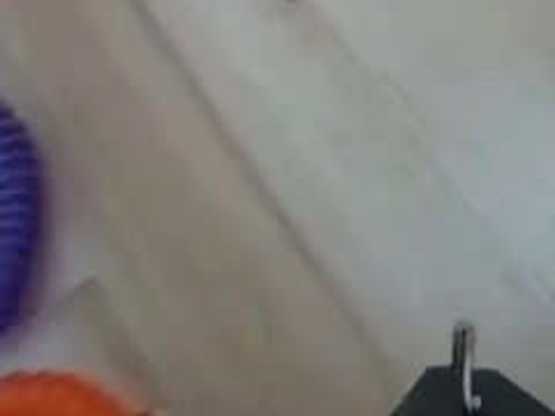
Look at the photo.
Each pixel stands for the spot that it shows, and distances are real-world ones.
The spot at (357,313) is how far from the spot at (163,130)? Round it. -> 2 in.
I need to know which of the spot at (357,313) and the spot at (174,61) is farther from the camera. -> The spot at (174,61).
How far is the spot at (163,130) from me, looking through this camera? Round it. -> 6 in.
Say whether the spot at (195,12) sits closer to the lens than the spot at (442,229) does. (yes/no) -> No.
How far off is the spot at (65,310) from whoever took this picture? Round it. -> 6 in.
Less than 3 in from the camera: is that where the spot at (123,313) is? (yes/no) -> No.
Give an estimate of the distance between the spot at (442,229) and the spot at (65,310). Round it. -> 3 in.
